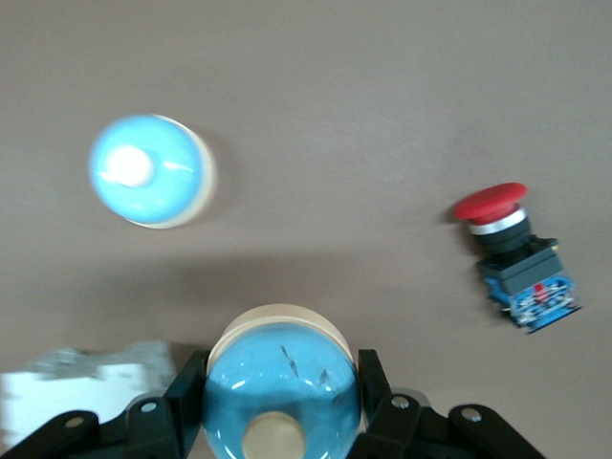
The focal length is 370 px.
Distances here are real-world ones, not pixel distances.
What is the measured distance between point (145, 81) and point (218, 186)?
76mm

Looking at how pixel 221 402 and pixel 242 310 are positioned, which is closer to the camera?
pixel 221 402

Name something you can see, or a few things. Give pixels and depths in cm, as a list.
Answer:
- blue bell [281, 392]: 12.1 cm

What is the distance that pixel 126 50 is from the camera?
21.7cm

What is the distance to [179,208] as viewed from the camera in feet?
0.656

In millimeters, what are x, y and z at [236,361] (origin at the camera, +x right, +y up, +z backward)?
(-25, -45, -127)

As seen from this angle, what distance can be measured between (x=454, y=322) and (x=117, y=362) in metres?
0.197

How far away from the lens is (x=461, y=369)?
230 millimetres

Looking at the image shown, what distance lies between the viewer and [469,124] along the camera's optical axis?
22.0 centimetres

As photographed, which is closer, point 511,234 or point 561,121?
point 511,234

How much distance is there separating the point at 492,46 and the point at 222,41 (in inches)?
6.30

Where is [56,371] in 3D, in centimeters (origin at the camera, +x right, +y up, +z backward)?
(-13.9, -7.8, -20.3)

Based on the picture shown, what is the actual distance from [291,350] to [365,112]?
0.494 ft

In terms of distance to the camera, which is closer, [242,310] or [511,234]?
[511,234]

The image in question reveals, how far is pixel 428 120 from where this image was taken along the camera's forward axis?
0.220 m

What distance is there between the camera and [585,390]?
231mm

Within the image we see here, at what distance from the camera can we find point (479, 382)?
230mm

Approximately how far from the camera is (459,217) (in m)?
0.206
